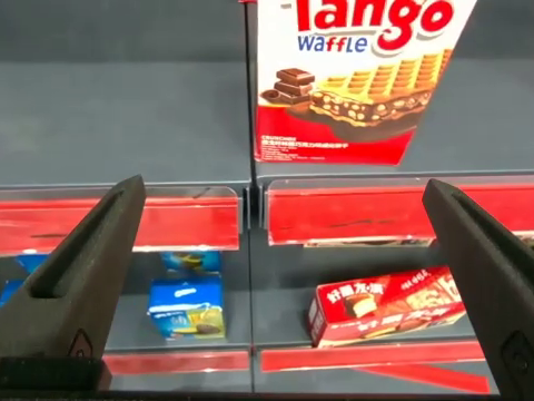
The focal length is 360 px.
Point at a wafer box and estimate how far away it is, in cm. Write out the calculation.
Position in the image: (355, 54)
Edge pixels: (257, 79), (437, 82)
Apparent size = √((437 - 257)² + (82 - 79)²) = 180 px
Actual size ≈ 9.6 cm
Distance from the camera = focal length · actual size / apparent size = 360 · 9.6 / 180 = 19.2 cm
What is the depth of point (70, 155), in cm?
25.1
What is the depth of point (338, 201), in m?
0.239
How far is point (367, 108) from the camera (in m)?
0.206
